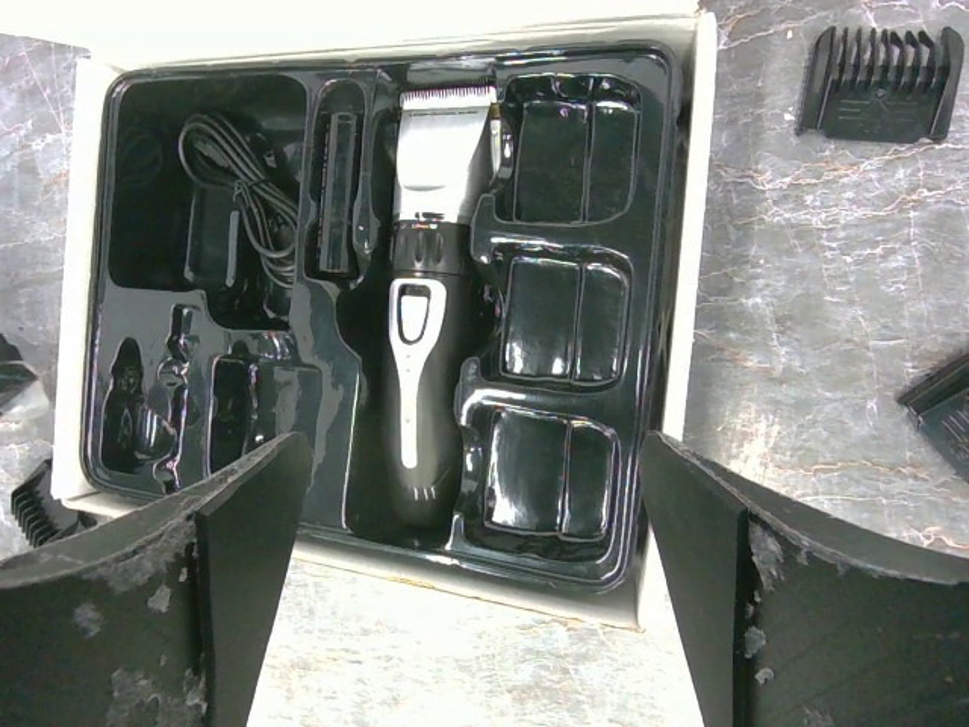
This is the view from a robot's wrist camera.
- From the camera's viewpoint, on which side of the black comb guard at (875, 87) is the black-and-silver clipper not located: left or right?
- right
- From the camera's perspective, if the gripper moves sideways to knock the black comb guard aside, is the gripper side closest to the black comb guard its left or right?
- right
